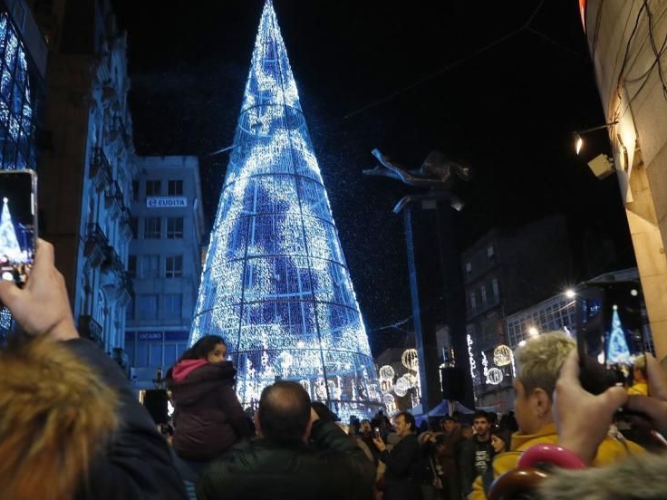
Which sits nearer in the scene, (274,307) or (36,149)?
(274,307)

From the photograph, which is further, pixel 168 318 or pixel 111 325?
pixel 168 318

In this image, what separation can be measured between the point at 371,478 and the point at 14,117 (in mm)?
20679

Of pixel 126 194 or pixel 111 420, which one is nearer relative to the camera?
pixel 111 420

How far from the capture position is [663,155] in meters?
7.76

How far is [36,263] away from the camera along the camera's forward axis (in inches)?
57.9

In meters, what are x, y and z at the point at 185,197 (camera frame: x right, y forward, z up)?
(-11.14, 46.97, 3.99)

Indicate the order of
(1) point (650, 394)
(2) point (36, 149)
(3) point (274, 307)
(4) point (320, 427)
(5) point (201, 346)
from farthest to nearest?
(2) point (36, 149)
(3) point (274, 307)
(5) point (201, 346)
(4) point (320, 427)
(1) point (650, 394)

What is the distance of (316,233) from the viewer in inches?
636

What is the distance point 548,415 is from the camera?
8.36 ft

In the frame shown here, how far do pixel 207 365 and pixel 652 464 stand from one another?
11.8 feet

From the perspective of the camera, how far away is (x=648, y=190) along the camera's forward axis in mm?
10358

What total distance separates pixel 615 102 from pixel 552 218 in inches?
1614

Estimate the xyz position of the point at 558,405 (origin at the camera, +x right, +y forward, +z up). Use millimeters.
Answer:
(625, 1760, -431)

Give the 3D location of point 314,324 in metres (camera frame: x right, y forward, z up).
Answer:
(-0.45, 15.16, -1.79)

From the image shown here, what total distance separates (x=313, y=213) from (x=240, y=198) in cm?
193

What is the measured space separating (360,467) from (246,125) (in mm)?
14995

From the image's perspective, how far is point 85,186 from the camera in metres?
26.9

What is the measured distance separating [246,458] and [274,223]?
510 inches

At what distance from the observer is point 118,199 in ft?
110

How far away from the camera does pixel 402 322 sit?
33842 mm

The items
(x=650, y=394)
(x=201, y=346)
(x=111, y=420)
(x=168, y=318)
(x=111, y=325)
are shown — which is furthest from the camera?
(x=168, y=318)

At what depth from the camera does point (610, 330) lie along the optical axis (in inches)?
76.6
